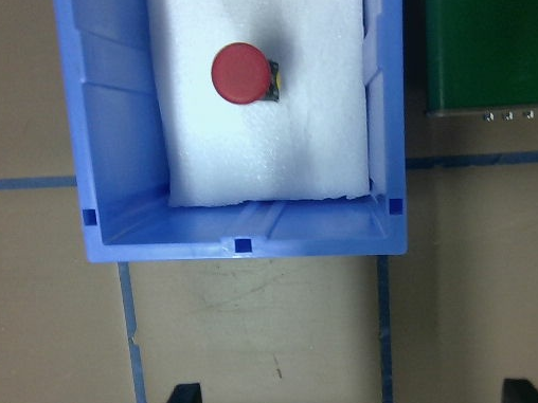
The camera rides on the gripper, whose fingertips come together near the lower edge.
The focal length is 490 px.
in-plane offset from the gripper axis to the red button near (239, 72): 2.3 inches to the left; 5.2 inches up
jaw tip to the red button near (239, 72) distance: 8.7 inches
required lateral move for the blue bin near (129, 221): left
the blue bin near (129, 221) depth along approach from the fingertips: 7.5 inches
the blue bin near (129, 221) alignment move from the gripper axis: 5.6 inches to the left; 1.3 inches up
